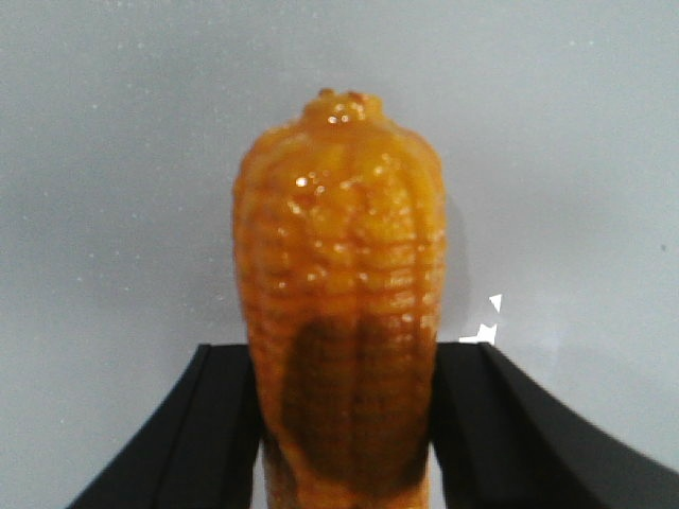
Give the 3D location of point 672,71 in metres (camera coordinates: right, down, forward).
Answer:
(0.077, -0.039, 0.121)

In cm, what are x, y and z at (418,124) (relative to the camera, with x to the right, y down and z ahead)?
(2.0, -2.8, 12.5)

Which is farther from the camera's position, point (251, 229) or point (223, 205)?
point (223, 205)

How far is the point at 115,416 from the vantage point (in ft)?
0.485

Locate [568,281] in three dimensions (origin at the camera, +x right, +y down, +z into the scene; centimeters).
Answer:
(5.9, 1.0, 13.4)

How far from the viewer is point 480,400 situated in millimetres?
92

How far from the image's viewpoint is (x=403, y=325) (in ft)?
0.300

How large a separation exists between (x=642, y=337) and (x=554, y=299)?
26 millimetres

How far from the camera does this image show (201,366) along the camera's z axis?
10.1 centimetres

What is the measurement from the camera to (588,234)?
13.1cm

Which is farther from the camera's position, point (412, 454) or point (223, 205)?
point (223, 205)

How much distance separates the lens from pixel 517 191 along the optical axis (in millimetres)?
129

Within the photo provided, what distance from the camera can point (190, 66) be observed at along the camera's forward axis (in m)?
0.124

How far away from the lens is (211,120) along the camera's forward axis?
0.127 m

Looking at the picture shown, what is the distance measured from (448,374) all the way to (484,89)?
67 millimetres

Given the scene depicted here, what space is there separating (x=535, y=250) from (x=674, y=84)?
0.160 ft

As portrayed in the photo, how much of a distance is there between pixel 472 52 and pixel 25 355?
14.0cm

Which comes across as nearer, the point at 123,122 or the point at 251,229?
the point at 251,229

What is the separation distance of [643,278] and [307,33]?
0.337 ft

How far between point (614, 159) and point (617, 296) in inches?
1.38

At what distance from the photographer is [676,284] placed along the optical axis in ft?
0.438
